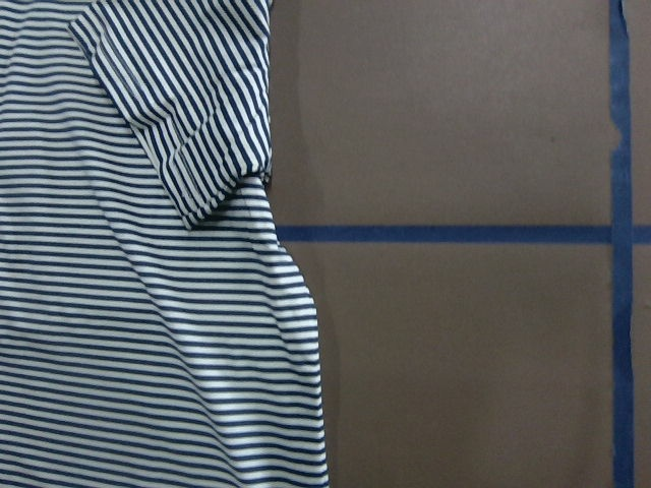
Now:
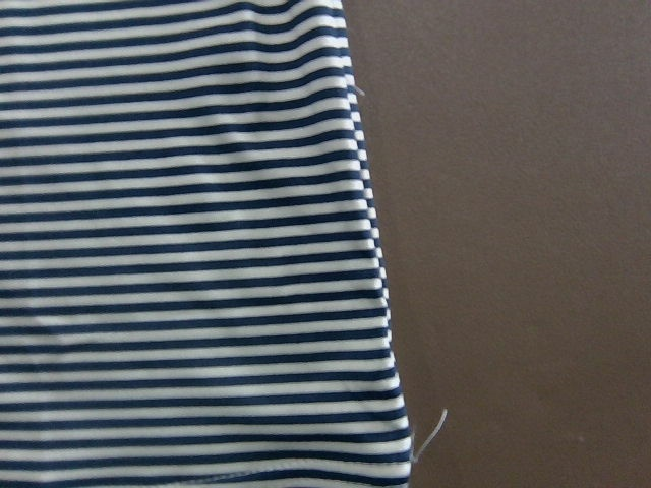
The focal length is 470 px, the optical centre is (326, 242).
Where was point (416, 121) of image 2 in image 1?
out of view
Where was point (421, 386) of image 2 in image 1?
out of view
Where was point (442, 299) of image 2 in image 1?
out of view
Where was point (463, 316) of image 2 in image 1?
out of view
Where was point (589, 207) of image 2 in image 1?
out of view
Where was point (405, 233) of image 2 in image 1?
out of view
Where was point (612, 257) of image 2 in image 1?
out of view
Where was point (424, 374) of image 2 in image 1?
out of view
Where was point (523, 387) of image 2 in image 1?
out of view
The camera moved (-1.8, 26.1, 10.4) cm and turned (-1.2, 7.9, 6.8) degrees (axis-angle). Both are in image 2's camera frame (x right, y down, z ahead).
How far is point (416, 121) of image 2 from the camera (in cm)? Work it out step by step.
Same point in image 1: out of view, so can't triangulate
Depth by eye: about 15.6 cm
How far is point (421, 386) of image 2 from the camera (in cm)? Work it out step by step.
Same point in image 1: out of view, so can't triangulate
Depth by eye: about 15.5 cm
